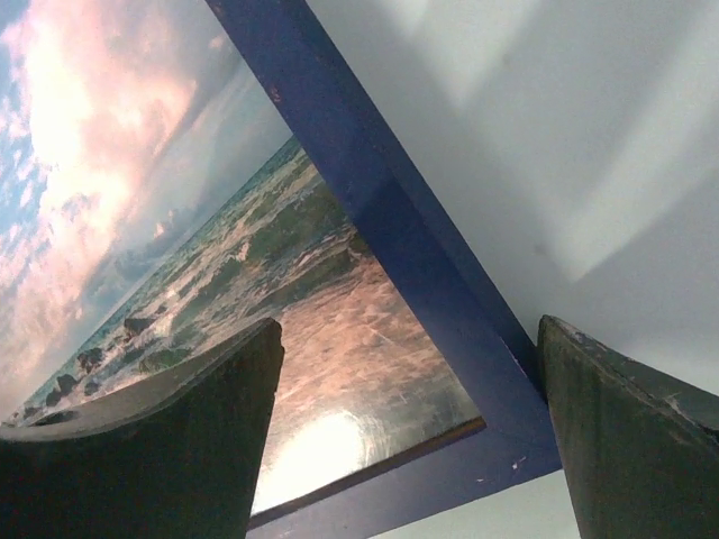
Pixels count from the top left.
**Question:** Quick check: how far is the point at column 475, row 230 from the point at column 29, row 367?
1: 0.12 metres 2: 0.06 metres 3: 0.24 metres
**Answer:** 3

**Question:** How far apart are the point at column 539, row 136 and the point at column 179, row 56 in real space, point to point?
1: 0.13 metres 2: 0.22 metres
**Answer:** 1

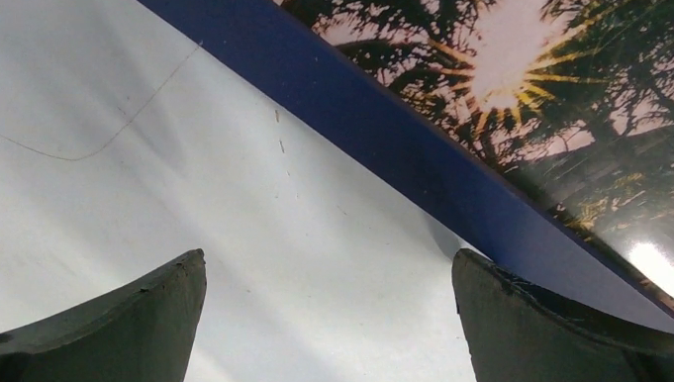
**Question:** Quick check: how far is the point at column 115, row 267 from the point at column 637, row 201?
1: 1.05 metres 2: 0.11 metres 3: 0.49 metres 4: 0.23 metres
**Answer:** 4

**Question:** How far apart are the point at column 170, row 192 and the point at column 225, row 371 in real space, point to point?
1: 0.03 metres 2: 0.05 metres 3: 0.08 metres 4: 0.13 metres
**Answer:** 4

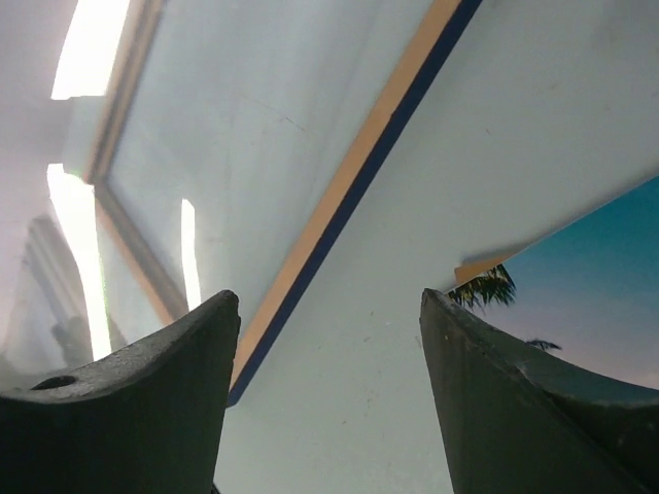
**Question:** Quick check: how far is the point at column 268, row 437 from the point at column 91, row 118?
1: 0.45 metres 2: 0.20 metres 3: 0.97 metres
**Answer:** 1

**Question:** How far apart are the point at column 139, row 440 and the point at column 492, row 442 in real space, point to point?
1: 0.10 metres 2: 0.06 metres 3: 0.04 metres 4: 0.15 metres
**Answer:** 2

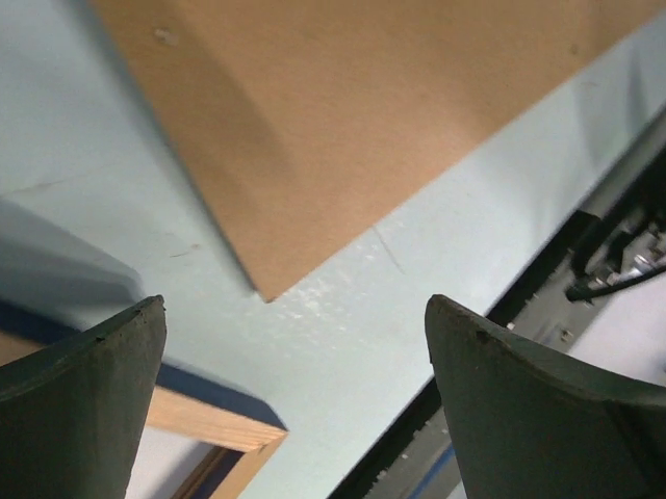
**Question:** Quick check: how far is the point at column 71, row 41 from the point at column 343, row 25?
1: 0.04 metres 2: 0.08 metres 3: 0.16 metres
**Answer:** 2

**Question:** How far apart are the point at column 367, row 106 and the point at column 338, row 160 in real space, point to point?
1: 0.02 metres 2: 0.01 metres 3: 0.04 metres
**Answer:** 1

